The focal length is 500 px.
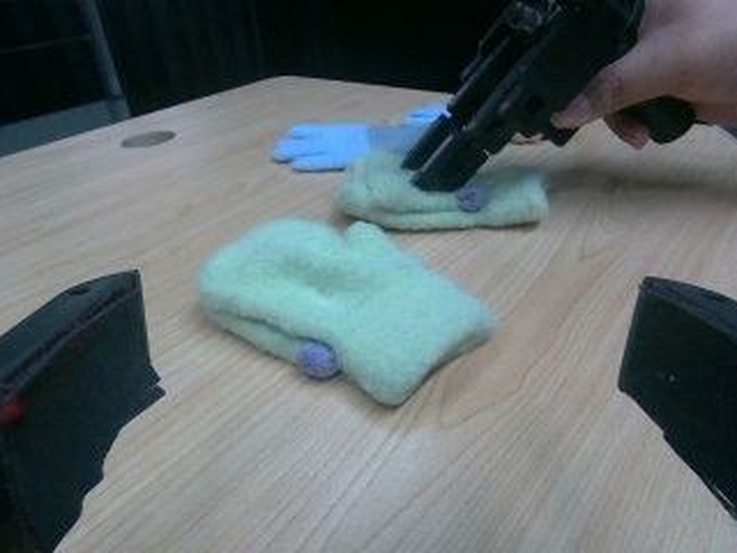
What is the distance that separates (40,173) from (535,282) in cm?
39.1

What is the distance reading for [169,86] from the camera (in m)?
1.570

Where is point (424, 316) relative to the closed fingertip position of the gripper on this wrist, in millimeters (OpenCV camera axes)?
(18, 7, 72)

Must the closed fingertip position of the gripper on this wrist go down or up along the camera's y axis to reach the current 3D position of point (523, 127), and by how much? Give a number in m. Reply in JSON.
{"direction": "up", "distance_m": 0.080}

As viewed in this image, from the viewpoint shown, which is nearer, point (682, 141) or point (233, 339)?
point (233, 339)

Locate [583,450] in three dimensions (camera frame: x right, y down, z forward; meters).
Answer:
(0.066, 0.053, 0.157)

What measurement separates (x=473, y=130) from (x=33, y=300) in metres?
0.235

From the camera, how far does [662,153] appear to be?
358 mm

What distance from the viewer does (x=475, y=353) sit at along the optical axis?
0.638ft

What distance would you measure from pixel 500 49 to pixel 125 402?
26.8 cm

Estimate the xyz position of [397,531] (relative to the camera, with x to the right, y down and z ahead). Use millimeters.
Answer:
(8, 69, 136)

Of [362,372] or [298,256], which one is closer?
[362,372]

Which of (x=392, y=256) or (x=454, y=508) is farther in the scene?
(x=392, y=256)

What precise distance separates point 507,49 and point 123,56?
1543 mm

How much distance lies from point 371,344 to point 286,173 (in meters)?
0.215

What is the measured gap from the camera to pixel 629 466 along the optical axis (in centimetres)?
15.1

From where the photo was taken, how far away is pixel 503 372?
0.185 metres

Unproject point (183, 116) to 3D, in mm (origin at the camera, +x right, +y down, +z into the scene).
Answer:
(-195, -168, 512)

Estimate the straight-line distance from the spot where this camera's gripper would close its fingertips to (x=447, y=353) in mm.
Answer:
73

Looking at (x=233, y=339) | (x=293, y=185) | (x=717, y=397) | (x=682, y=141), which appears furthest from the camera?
(x=682, y=141)

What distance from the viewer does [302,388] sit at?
0.182 metres

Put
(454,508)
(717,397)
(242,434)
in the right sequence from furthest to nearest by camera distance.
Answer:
(242,434) > (454,508) > (717,397)

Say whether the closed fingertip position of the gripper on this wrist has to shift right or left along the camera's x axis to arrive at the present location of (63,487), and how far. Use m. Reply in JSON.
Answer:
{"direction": "left", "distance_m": 0.044}

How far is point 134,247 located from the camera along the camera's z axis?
0.908 feet

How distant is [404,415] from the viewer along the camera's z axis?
170 millimetres

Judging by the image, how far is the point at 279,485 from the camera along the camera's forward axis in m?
0.149

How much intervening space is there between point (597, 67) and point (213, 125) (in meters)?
0.357
